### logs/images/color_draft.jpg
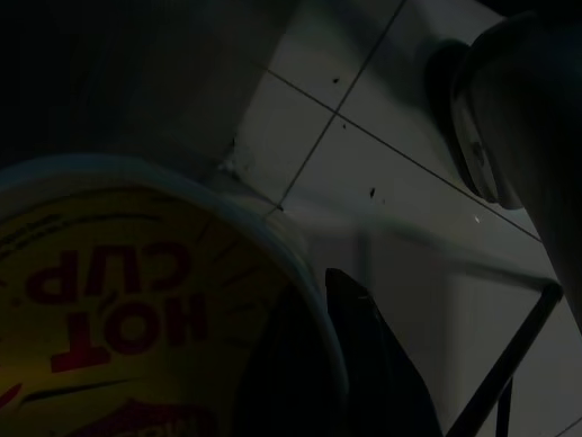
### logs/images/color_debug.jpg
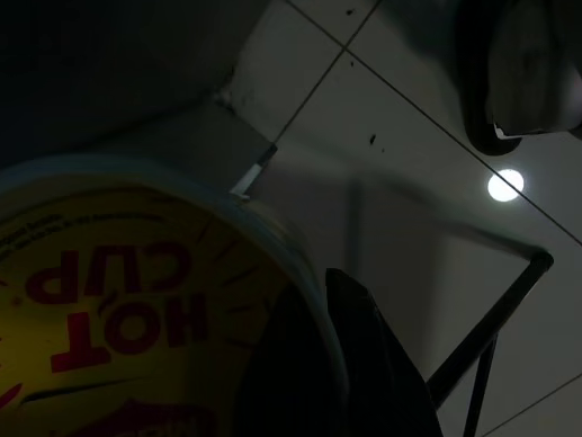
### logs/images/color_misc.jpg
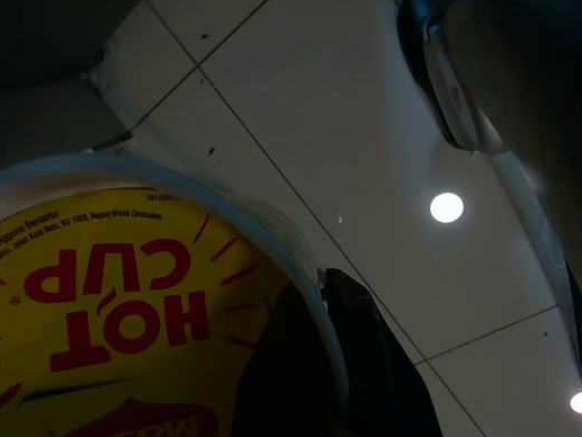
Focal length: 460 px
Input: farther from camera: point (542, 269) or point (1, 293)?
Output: point (542, 269)
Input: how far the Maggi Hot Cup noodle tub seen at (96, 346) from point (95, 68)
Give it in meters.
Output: 0.716 m
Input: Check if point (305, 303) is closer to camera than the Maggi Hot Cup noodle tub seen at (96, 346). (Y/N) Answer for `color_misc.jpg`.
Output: Y
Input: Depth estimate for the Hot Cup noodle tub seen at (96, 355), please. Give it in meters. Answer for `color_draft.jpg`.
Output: 0.101 m
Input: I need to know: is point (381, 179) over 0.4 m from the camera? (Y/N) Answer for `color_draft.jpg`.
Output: Y
